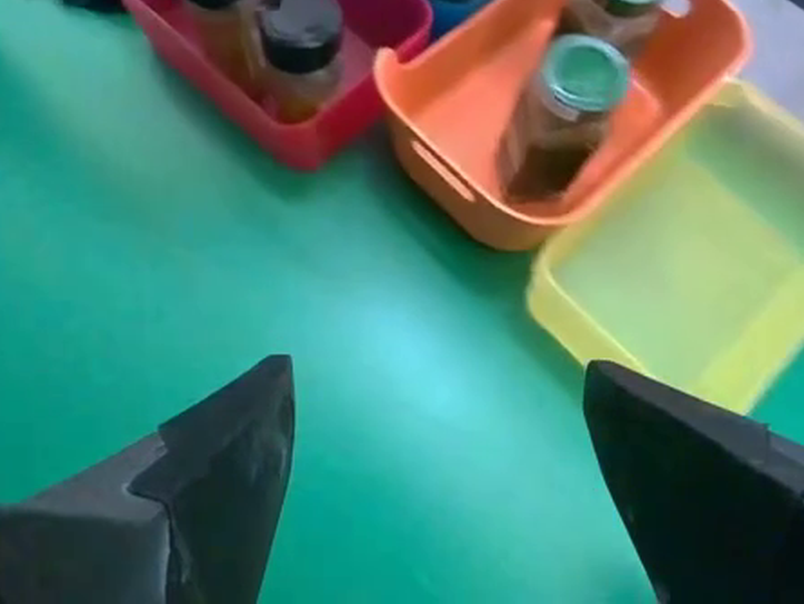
1. Measured against the yellow tray at x=689, y=286, does the orange tray at x=450, y=89 sit left or right in the frame?
A. left
B. right
A
2. To reach the orange tray at x=450, y=89, which way would the cap at x=299, y=13 need to slide across the image, right or left?
A. left
B. right
B
3. Does the yellow tray at x=689, y=286 need to move down or up in the image so that it reaches the cap at x=299, y=13?
A. down
B. up
B
4. To place the orange tray at x=450, y=89 at the yellow tray at x=689, y=286, would a person move it down or up in the picture?
A. down
B. up
A
